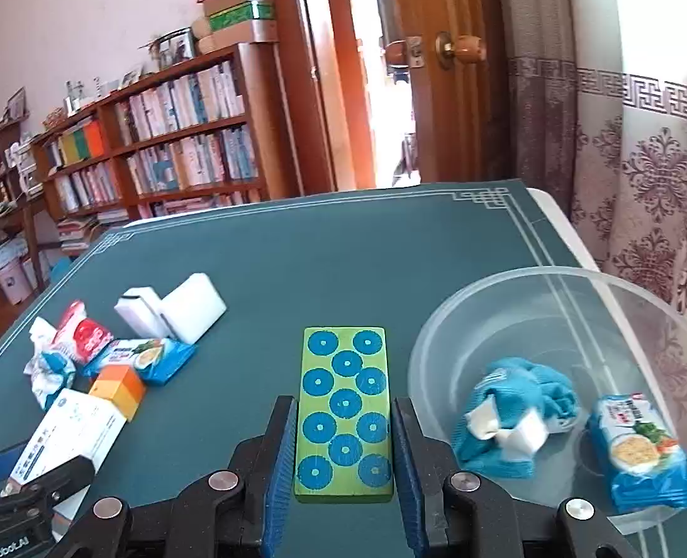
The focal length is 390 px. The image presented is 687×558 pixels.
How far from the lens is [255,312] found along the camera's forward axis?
36.9cm

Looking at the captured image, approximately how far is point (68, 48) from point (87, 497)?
233.2 cm

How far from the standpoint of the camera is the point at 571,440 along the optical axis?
7.65 inches

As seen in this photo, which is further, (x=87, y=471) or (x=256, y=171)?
(x=256, y=171)

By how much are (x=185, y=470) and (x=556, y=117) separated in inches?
35.22

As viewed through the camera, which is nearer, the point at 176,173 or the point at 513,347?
the point at 513,347

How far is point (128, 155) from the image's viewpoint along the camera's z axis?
5.031ft

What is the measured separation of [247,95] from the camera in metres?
1.178

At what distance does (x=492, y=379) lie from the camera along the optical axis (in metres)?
0.170

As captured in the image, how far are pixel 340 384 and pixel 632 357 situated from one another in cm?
25.6

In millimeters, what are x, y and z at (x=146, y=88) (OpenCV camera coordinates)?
(-822, -821, 1344)

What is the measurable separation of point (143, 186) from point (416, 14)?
151.0cm

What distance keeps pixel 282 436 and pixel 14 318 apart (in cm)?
300.4

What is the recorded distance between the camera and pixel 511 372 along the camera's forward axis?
0.583 feet

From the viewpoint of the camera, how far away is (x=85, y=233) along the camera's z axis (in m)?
1.796

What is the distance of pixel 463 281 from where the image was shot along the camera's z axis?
357 mm

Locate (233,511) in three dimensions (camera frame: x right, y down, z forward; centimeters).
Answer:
(-2.4, 4.9, 6.9)

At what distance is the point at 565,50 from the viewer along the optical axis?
2.009 ft

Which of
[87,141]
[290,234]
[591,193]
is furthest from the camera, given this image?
[87,141]

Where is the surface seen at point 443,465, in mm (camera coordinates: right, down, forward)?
(24, 45, 84)

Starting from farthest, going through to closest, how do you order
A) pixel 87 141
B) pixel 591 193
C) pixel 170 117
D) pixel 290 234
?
pixel 87 141
pixel 170 117
pixel 591 193
pixel 290 234

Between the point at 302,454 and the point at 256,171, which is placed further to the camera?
the point at 256,171

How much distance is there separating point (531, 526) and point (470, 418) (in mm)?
95
